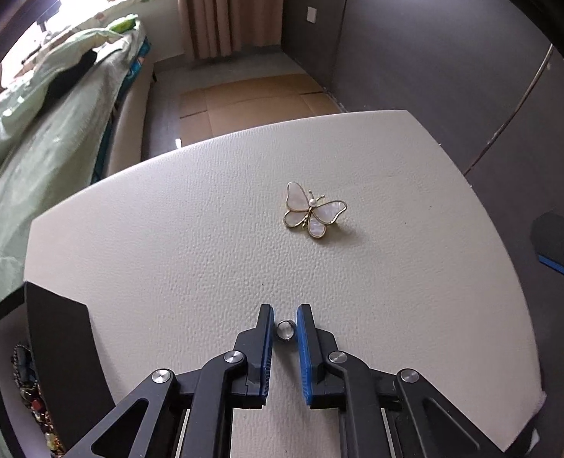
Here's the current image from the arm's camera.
Depth to the spot at pixel (351,261), please. Give it in cm. Number only. 13.6
Give me the range from the camera to the spot at pixel (476,276). Give it in cm. Number only. 13.1
Identify the one closer to the camera: the spot at pixel (199,181) or the spot at pixel (296,272). spot at pixel (296,272)
Guess how far the spot at pixel (168,134) is from the lens. Give it in cm. Number only. 81.7
